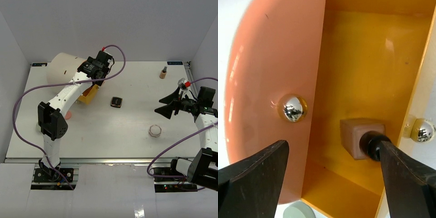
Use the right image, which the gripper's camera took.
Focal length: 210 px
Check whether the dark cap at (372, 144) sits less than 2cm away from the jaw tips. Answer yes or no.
no
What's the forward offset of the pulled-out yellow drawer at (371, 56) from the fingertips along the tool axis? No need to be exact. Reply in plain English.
13cm.
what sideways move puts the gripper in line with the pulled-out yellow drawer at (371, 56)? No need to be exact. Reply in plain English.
4cm right, approximately.
